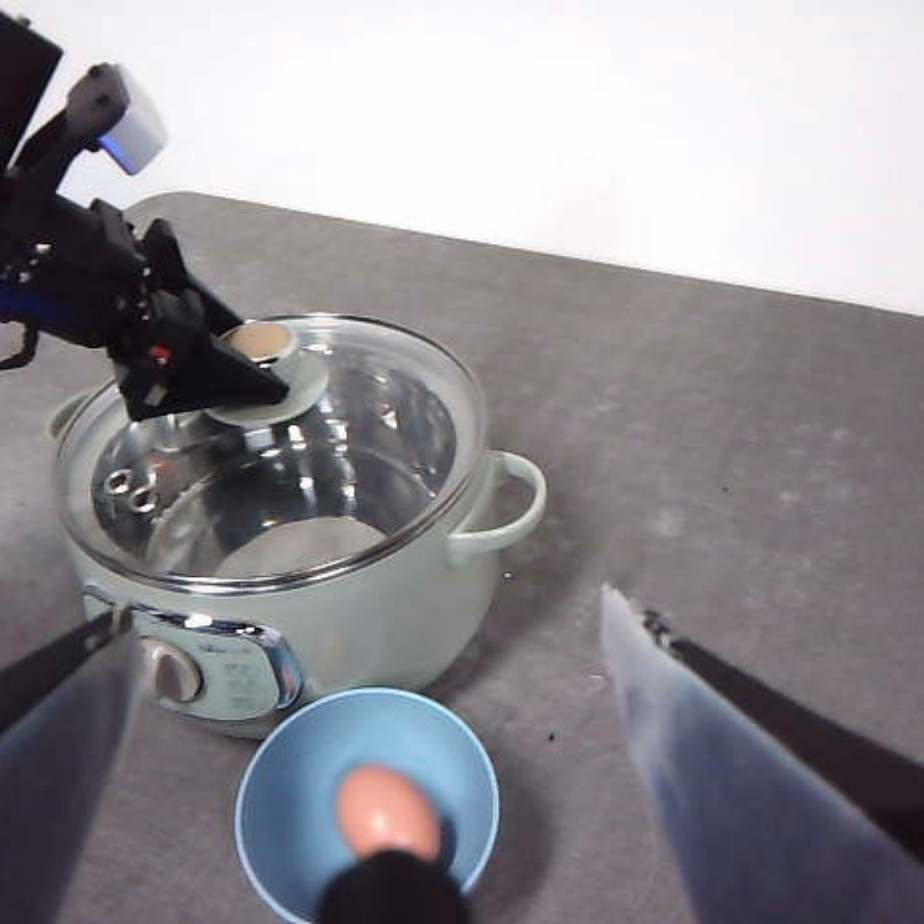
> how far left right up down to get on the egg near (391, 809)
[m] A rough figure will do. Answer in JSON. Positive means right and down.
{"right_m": 0.01, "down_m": 0.23}
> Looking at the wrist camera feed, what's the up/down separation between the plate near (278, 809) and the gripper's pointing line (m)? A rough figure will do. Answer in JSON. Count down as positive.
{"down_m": 0.24}
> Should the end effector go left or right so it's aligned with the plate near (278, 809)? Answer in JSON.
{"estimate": "left"}
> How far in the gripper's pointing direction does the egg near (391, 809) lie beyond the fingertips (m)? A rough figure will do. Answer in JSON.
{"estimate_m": 0.20}
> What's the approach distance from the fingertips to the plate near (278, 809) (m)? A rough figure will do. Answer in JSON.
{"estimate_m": 0.21}
